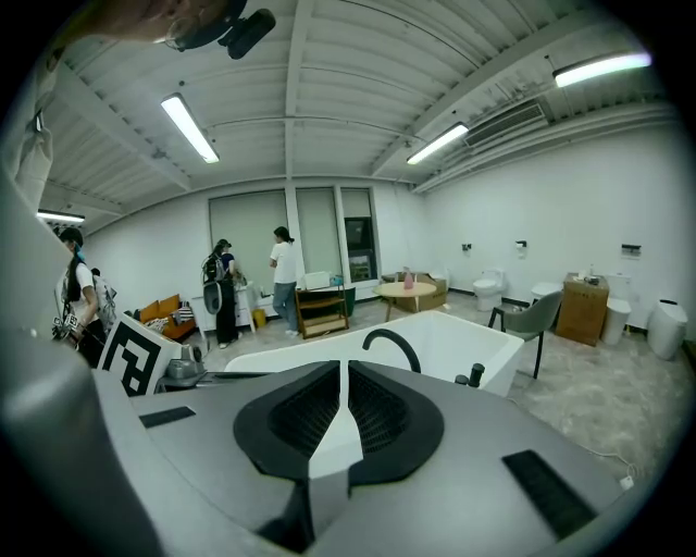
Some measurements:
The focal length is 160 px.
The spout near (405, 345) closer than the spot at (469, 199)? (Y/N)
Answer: Y.
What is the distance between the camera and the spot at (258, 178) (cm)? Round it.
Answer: 244 cm.
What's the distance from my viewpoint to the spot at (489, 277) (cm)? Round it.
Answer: 225 cm.
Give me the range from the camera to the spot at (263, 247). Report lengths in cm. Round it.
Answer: 287 cm.
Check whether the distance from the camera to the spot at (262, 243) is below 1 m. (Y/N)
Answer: N.
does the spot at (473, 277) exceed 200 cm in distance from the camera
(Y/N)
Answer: Y.
